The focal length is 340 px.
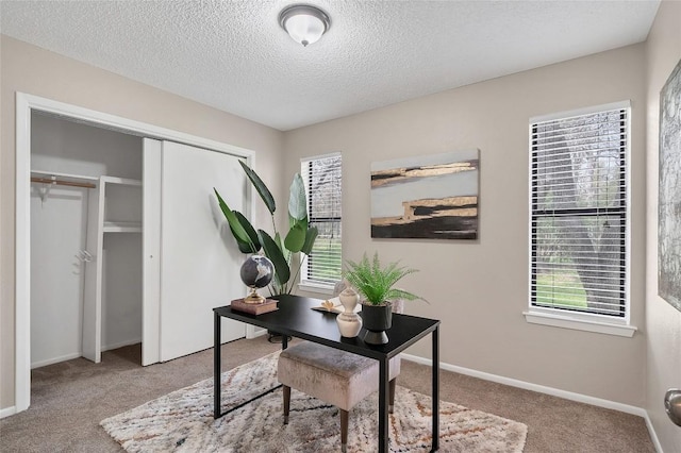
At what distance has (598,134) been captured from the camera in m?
2.51

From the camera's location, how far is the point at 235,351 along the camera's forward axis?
361 centimetres

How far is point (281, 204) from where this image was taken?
14.7ft

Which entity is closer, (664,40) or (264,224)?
(664,40)

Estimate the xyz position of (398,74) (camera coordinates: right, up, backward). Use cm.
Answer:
(49, 128, -286)

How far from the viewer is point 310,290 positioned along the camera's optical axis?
13.8 ft

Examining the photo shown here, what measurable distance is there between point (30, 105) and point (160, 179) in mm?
1062

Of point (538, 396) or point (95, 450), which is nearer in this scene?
point (95, 450)

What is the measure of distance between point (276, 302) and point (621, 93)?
9.30 feet

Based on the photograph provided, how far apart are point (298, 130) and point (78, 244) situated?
2709mm

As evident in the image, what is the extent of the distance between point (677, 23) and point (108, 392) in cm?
424

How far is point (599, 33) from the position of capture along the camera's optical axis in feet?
7.33

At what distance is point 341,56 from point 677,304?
8.06ft

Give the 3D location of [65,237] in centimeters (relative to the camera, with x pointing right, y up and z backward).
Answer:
(-272, -11, -335)

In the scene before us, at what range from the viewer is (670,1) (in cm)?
173

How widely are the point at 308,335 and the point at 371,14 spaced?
6.29 ft

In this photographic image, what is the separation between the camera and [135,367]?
3.15 m

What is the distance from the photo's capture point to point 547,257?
2701 mm

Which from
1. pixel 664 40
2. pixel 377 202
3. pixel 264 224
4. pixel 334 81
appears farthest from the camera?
pixel 264 224

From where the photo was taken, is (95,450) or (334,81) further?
(334,81)

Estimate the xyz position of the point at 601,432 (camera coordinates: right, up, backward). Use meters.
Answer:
(1.65, -1.30, -2.14)

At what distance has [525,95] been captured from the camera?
9.06ft

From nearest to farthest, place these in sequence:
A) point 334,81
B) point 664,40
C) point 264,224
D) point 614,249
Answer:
point 664,40 < point 614,249 < point 334,81 < point 264,224
